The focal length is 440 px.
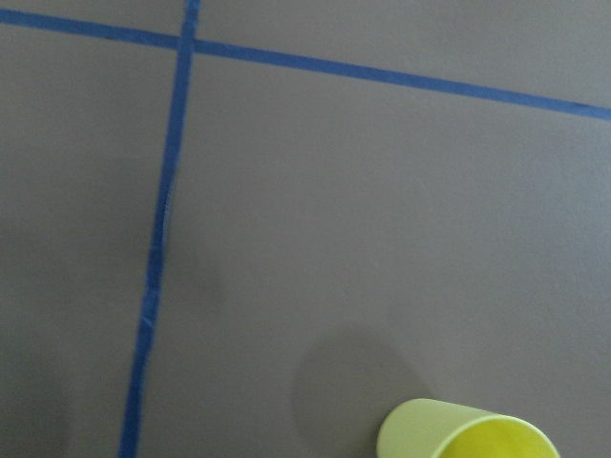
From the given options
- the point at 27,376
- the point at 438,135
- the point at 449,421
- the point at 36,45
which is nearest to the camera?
the point at 449,421

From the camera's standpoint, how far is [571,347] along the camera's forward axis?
0.313 metres

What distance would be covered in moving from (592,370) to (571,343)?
2.5 cm

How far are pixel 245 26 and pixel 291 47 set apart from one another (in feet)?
0.109

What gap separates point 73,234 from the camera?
0.259 metres

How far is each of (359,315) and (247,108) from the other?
153 millimetres

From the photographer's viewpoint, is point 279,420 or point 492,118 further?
point 492,118

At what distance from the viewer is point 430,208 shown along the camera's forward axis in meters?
0.307

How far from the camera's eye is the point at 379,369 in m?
0.284

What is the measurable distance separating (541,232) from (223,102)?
0.242 meters

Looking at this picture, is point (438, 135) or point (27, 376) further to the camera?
point (438, 135)

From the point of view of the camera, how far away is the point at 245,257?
277mm

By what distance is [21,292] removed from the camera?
0.249 m

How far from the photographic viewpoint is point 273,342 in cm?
27.3

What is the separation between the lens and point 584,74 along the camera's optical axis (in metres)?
0.348

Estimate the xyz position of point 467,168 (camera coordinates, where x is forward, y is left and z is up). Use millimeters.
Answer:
(317, -115, 45)

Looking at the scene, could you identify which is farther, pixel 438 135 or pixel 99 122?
pixel 438 135

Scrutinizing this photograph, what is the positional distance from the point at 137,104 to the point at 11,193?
0.089 metres

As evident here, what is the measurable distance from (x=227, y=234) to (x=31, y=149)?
0.125 metres

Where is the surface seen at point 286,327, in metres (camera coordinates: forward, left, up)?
(0.276, 0.012, -0.060)

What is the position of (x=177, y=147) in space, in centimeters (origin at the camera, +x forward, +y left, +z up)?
(27.8, 8.1, 5.3)

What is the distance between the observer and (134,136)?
0.897 ft

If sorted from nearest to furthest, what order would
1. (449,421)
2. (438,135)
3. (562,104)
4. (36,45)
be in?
(449,421) → (36,45) → (438,135) → (562,104)
